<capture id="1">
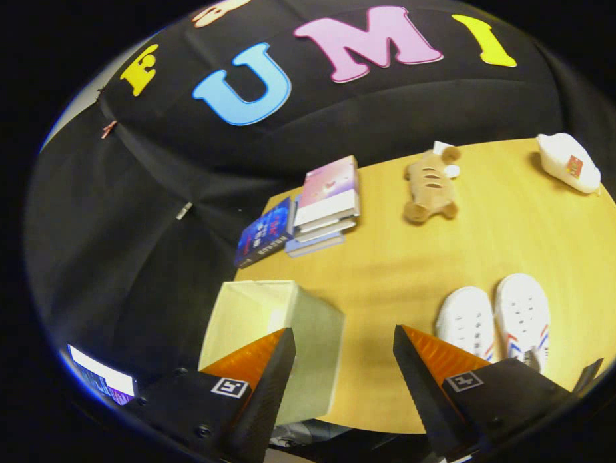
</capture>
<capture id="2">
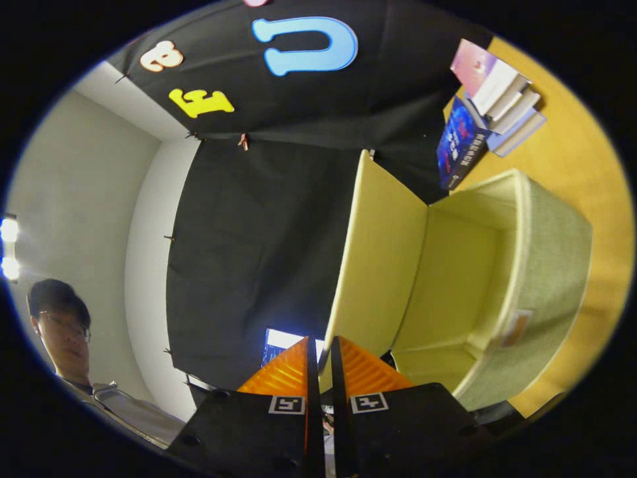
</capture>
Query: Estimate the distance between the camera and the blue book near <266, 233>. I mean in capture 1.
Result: The photo places the blue book near <266, 233> at a depth of 63.7 cm.
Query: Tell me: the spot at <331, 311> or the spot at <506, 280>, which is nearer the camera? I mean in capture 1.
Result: Between the spot at <506, 280> and the spot at <331, 311>, the nearer to the camera turns out to be the spot at <506, 280>.
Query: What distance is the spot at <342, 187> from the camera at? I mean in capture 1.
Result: The depth of the spot at <342, 187> is 51.7 cm.
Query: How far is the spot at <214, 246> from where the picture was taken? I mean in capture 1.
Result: The spot at <214, 246> appears at a camera distance of 106.4 cm.
